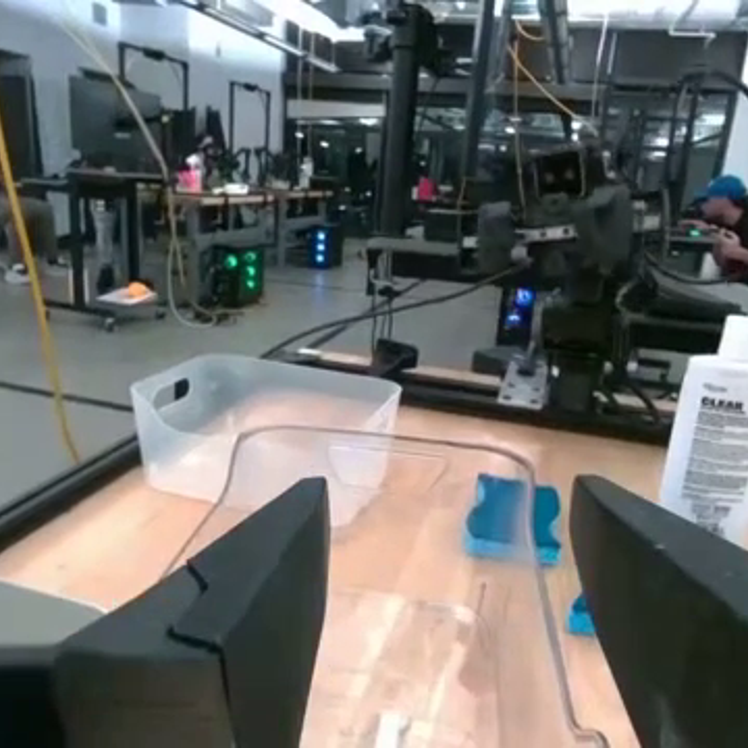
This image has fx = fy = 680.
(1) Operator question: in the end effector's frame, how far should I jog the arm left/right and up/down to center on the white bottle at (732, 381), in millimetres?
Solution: right: 224 mm, down: 100 mm
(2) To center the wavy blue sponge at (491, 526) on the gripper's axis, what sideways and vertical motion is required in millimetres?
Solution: right: 69 mm, down: 220 mm
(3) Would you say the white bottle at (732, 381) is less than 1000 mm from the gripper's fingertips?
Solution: yes
